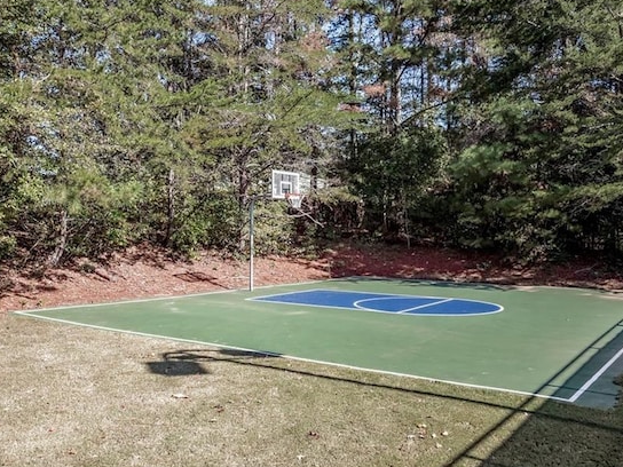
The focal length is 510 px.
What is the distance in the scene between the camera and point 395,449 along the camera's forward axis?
9.75 feet

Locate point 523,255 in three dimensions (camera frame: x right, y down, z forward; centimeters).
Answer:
(577, 60, 1399)

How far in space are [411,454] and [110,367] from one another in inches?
116

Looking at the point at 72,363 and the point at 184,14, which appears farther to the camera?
the point at 184,14

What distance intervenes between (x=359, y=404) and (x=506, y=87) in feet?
38.9

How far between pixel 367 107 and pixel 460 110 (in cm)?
376

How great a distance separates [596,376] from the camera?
4.47 meters

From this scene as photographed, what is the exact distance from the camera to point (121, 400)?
3.78 meters

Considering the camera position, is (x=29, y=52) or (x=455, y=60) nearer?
(x=29, y=52)

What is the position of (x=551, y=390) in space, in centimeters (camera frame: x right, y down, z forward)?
(186, 122, 402)

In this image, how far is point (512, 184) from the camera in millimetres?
13896

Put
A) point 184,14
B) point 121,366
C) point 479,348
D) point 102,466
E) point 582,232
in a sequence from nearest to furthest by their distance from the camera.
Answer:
point 102,466
point 121,366
point 479,348
point 184,14
point 582,232

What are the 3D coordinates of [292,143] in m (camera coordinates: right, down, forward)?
(-0.48, -2.27, 12.80)

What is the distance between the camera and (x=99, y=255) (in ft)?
36.1

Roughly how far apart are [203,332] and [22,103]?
14.2 ft

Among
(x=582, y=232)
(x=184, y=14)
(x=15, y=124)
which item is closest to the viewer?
(x=15, y=124)

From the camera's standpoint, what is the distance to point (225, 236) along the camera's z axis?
13.7 meters

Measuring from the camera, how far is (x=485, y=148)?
501 inches

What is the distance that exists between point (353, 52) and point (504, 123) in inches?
227

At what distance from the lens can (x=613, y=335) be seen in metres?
6.31

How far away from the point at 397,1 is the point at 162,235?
1076 cm

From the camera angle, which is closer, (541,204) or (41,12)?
(41,12)

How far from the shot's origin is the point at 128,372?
4.48 meters
